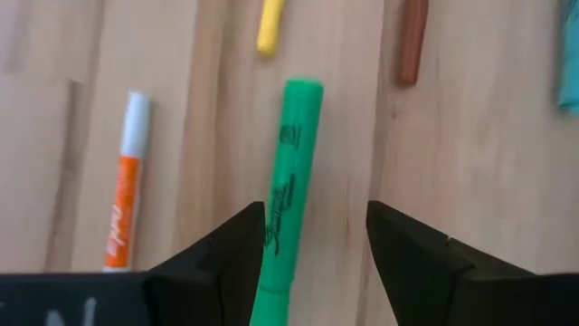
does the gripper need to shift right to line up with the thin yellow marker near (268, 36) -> No
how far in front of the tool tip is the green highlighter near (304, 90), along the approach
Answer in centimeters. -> 3.2 centimeters along the approach axis.
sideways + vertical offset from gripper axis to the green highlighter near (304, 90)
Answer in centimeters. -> Aligning the claw with the green highlighter near (304, 90) in the end effector's frame takes 0.5 centimeters to the left and 4.3 centimeters up.
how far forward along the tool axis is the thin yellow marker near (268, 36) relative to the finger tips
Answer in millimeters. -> 52 millimeters or so.
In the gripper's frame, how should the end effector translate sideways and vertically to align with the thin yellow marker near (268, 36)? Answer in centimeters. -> Go 2.1 centimeters to the left and 6.5 centimeters up.
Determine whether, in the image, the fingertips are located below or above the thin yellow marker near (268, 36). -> The fingertips appear below the thin yellow marker near (268, 36) in the image.
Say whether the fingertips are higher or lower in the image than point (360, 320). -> In the image, the fingertips appear higher than point (360, 320).
